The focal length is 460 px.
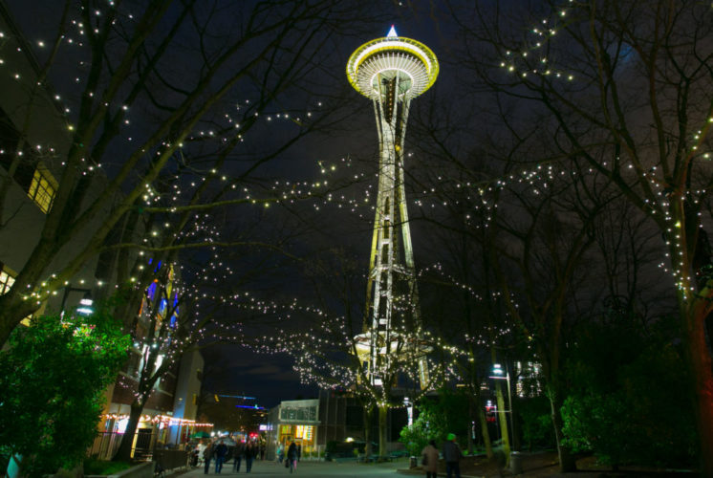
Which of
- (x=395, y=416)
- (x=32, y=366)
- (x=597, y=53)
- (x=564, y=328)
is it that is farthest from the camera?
(x=395, y=416)

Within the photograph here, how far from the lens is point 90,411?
646 cm

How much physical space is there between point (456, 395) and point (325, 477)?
17253 mm

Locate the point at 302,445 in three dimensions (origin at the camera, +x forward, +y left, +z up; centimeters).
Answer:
(3450, 409, -1566)

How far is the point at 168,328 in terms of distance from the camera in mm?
16281

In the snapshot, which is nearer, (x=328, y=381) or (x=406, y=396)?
(x=328, y=381)

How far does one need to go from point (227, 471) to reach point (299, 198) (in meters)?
16.4

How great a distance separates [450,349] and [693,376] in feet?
38.8

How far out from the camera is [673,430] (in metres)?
9.51

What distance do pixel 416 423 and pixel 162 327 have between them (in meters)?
11.6

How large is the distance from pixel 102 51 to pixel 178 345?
13290 mm

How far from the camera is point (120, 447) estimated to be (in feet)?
40.6

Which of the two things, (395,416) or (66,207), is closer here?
(66,207)

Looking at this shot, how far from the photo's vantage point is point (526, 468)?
14594mm

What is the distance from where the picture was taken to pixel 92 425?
21.6 feet

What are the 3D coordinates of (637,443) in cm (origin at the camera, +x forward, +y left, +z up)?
(1005, -621, -450)

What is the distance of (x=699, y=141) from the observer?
283 inches

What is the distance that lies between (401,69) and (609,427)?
108ft

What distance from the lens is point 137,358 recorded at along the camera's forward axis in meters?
27.0

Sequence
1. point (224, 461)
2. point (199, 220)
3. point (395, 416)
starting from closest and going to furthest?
point (199, 220) → point (224, 461) → point (395, 416)

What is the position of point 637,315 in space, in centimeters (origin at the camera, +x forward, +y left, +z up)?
(1673, -1033, -282)

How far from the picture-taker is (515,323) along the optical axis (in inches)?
492
